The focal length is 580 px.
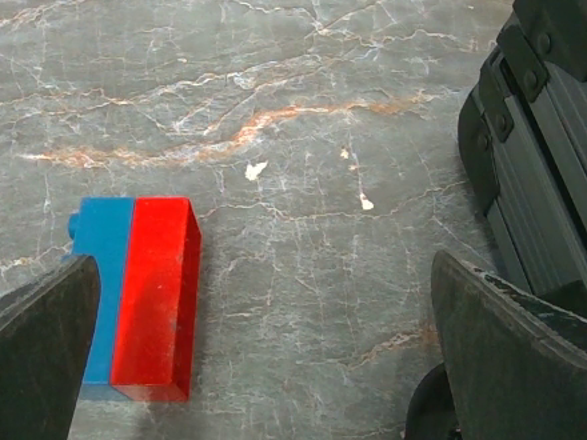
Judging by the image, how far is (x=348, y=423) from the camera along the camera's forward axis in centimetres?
19.6

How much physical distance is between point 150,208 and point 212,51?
10.6 cm

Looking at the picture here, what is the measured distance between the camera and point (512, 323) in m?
0.10

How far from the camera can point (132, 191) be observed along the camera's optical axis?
9.25 inches

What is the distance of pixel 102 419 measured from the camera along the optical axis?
0.643 feet

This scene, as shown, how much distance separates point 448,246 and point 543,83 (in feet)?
0.26

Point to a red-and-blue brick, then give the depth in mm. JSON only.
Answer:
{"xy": [142, 295], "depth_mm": 182}

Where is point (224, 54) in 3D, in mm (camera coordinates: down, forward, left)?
(-78, 267, 32)

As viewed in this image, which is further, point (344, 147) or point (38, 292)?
point (344, 147)

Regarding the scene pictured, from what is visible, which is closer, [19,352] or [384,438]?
[19,352]

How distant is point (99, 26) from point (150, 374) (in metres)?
0.18

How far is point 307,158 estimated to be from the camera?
0.24 metres

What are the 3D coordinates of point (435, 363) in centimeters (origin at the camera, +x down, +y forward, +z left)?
(5.0, 20.6, -4.9)

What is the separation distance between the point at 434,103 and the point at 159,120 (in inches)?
4.78

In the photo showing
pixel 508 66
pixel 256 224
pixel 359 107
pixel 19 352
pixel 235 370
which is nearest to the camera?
pixel 19 352

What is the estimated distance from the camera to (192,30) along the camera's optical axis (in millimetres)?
274

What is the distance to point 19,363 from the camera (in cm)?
10.1

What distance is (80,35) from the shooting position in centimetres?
27.3
